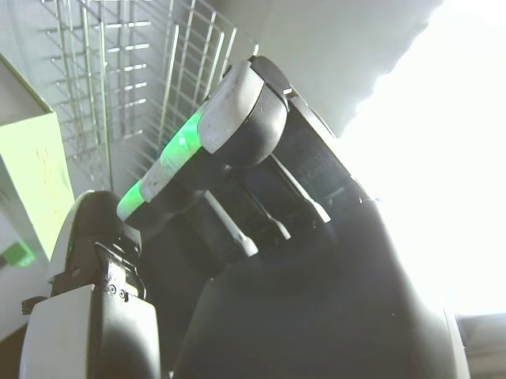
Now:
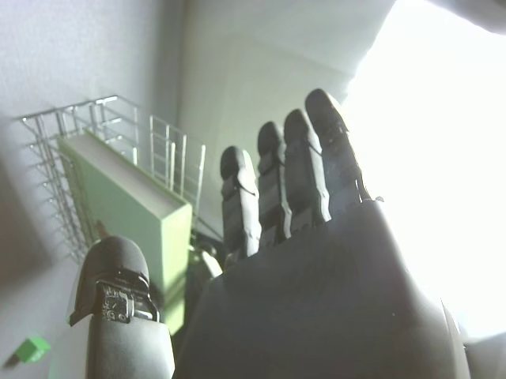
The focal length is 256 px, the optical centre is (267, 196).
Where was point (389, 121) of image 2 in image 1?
[462, 70]
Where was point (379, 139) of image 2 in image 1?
[444, 89]
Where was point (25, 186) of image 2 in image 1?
[30, 56]
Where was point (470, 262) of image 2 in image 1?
[485, 242]
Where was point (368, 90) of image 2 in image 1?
[451, 25]
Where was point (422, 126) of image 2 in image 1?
[497, 84]
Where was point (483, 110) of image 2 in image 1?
out of view
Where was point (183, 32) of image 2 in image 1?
out of view
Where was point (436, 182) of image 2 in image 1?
[487, 152]
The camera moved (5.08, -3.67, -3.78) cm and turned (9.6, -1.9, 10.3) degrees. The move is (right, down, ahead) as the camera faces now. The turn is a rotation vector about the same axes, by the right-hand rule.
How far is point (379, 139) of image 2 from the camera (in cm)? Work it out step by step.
In image 1: (444, 89)
Lens distortion: small
With the camera's turn undone = (444, 89) rotated by (-9.6, 1.9, -10.3) degrees = (428, 106)
Parallax in x = 428 - 379 = 49 px
Pixels from centre = 428 - 267 = 161 px
Depth = (focal length * move right - pixels from centre * move ahead) / parallax = (256 * 5.08 - 161 * (-3.78)) / 49 = (1300.48 - (-608.58)) / 49 = 1909.06 / 49 = 39.0 cm
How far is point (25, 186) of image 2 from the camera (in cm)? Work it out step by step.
In image 1: (30, 56)
Lens distortion: too large to triangulate
Depth ~ 28.6 cm
